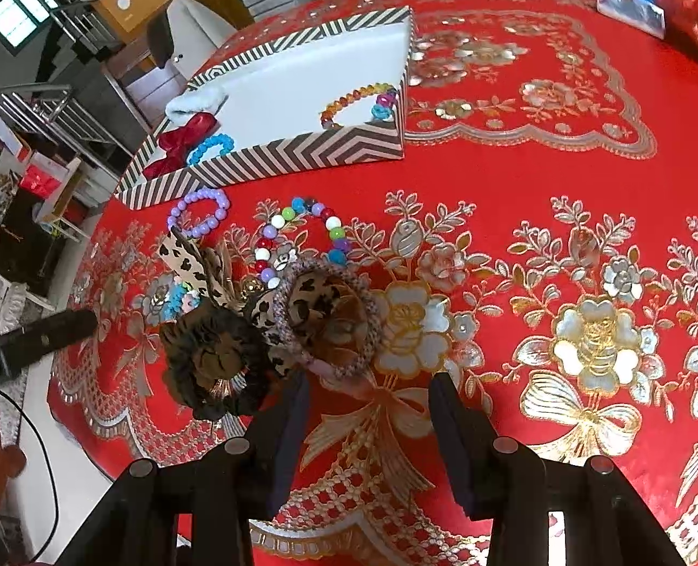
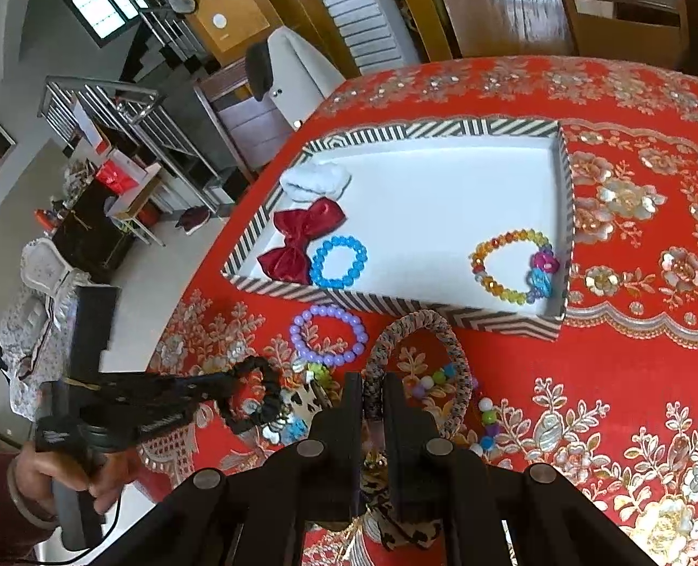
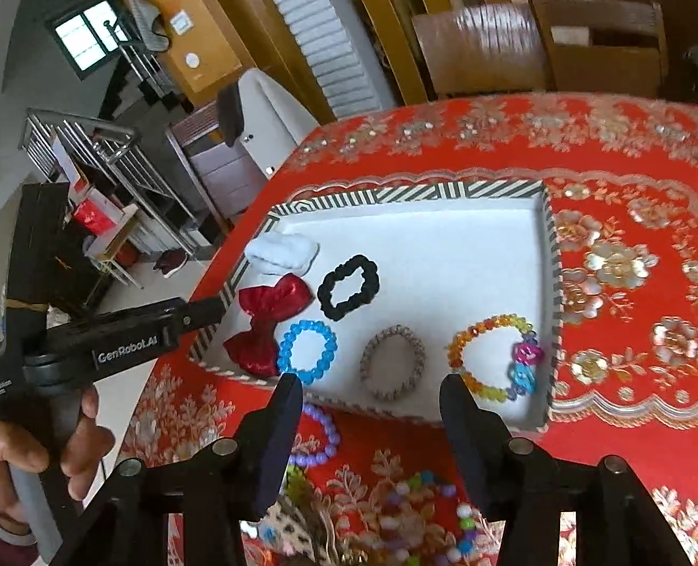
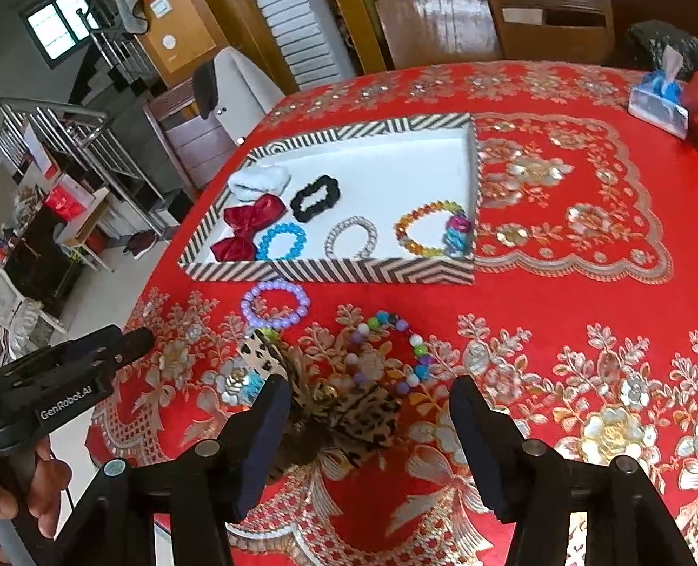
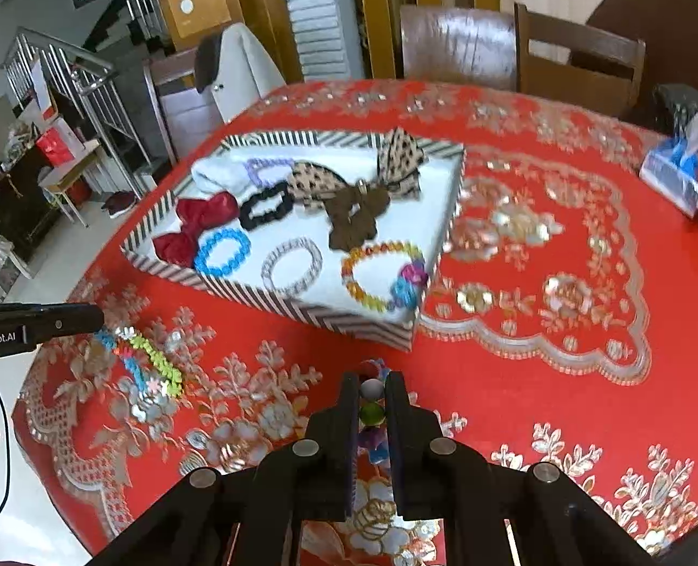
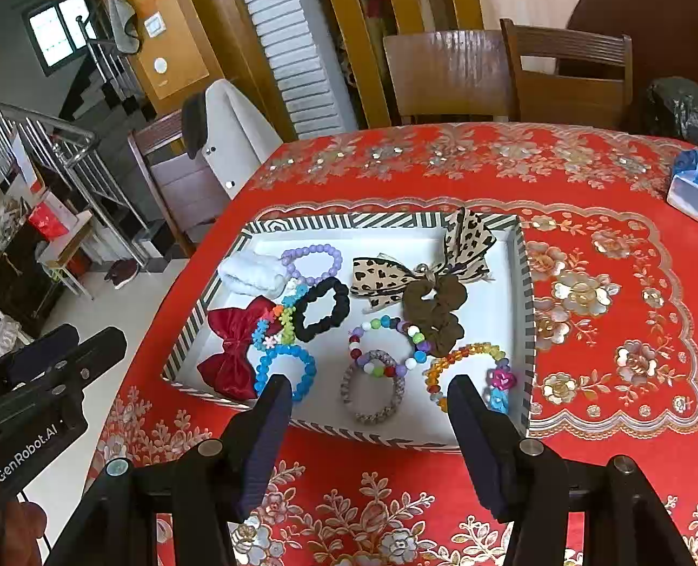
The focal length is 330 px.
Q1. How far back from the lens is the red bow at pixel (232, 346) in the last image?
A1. 31 centimetres

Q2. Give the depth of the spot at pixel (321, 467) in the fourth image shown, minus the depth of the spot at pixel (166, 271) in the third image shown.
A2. -202 centimetres

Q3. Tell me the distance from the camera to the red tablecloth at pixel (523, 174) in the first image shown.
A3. 18 centimetres

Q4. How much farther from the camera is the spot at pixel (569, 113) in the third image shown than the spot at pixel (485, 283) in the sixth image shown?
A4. 8 centimetres

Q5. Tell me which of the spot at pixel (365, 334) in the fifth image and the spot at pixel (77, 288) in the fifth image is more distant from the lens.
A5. the spot at pixel (77, 288) in the fifth image

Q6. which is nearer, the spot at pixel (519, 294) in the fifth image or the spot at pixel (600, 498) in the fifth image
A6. the spot at pixel (600, 498) in the fifth image

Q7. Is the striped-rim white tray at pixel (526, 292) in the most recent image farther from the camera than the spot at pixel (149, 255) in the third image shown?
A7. no

